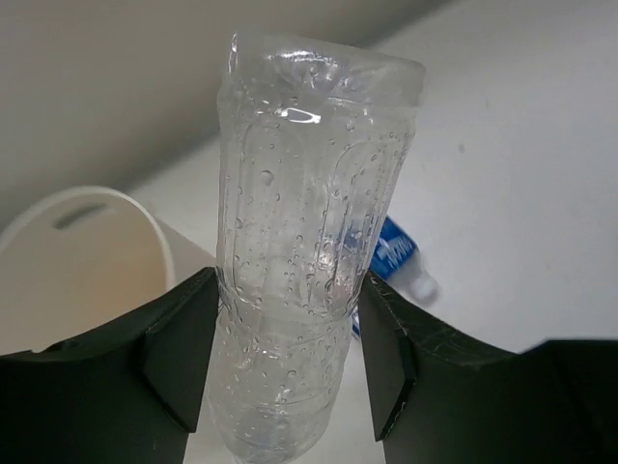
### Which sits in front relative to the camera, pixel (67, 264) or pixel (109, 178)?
pixel (67, 264)

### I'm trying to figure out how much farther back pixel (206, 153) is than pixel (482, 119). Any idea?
10.0 cm

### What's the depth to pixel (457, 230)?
47.8 cm

